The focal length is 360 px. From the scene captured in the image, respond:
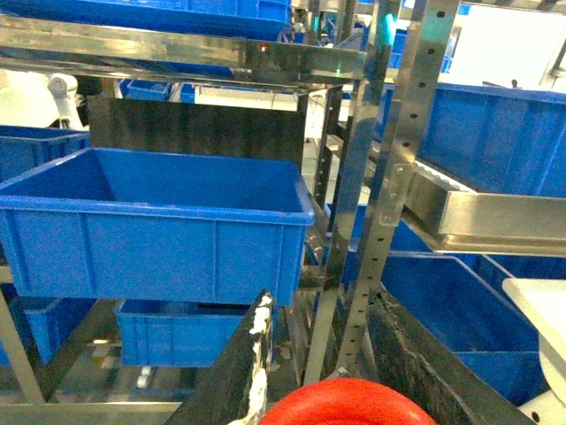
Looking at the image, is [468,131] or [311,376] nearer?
[468,131]

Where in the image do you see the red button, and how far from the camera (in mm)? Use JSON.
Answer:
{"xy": [341, 404], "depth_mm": 71}

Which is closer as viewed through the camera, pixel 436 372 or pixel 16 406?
pixel 436 372

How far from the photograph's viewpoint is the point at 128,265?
52.2cm

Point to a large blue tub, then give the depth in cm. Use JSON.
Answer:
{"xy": [158, 221], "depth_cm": 49.7}

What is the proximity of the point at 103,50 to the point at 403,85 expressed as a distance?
434 mm

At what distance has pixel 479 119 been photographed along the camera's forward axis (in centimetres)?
61.9

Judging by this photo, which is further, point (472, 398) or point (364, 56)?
point (364, 56)

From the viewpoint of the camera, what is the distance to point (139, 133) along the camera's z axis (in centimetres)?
78.3

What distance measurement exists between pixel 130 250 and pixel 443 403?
20.35 inches

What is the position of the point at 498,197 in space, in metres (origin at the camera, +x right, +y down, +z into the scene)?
(0.297, -0.034, 0.519)

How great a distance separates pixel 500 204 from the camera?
0.525m

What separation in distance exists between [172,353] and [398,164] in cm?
70.5

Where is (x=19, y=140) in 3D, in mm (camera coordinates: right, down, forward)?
(-690, -205, 904)

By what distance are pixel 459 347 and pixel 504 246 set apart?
0.571 metres

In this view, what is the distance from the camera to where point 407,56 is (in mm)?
548

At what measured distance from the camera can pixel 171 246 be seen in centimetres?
51.3

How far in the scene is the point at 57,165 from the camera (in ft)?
2.035

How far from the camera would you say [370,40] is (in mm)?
525
